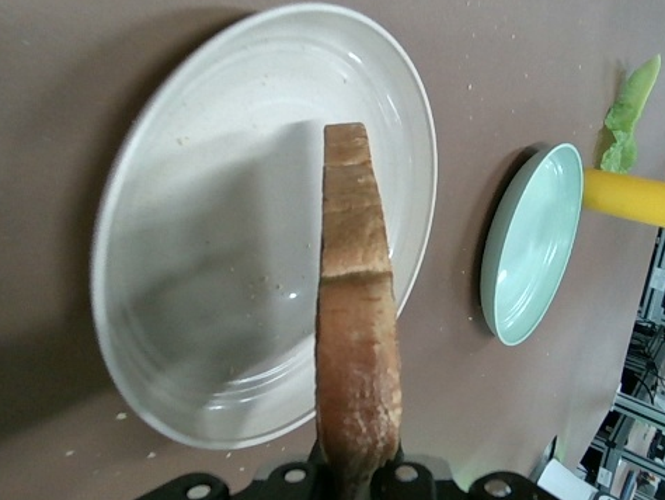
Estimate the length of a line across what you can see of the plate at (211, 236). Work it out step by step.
Actual size: about 18.9 cm
Edge pixels: (119, 392), (405, 51)
Apparent size = sqrt((405 - 119)^2 + (392 - 51)^2) = 445 px
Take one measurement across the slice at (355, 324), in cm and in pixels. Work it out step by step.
Actual size: about 1.7 cm
Edge pixels: (315, 326), (395, 324)
Apparent size = sqrt((395 - 315)^2 + (326 - 324)^2) = 80 px
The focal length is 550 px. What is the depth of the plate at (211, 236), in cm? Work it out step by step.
Distance from the camera = focal length * actual size / apparent size = 550 * 18.9 / 445 = 23.4 cm
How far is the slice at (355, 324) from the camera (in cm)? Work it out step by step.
Distance from the camera = focal length * actual size / apparent size = 550 * 1.7 / 80 = 11.7 cm
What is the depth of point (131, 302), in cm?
18.9
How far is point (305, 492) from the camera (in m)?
0.111
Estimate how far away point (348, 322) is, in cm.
11.3
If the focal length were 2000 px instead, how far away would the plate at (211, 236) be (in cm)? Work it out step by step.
Distance from the camera = focal length * actual size / apparent size = 2000 * 18.9 / 445 = 84.9 cm
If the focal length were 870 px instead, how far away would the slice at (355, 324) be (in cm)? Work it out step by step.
Distance from the camera = focal length * actual size / apparent size = 870 * 1.7 / 80 = 18.5 cm
